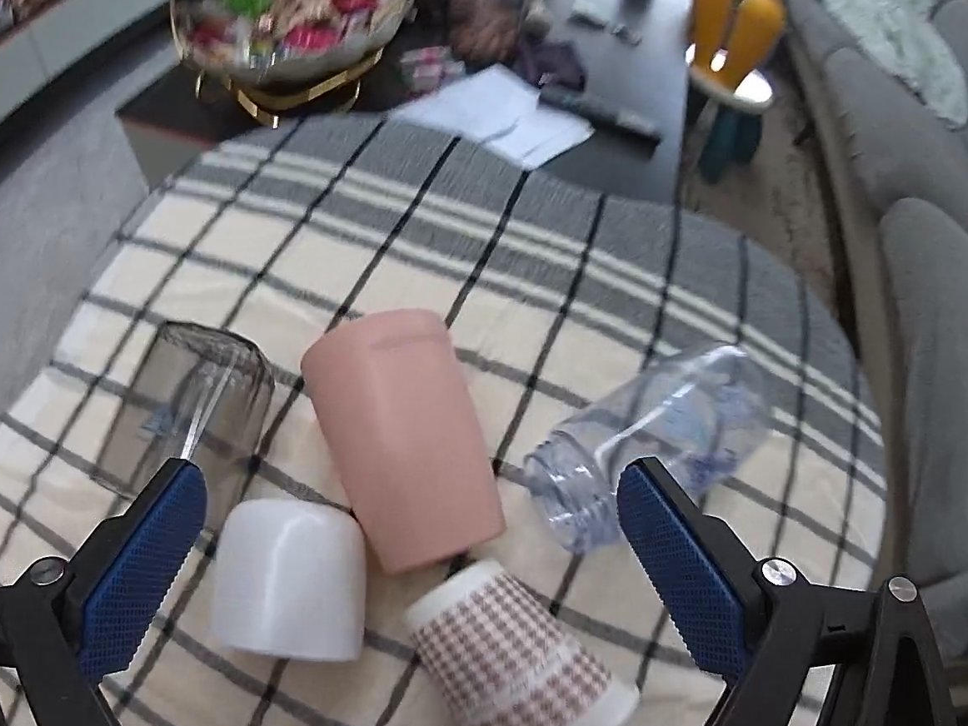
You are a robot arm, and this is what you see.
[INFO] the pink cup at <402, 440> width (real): 6.7 cm
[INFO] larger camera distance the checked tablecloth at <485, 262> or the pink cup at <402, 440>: the checked tablecloth
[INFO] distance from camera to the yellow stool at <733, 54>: 84.8 cm
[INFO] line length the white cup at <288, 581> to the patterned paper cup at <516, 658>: 9.0 cm
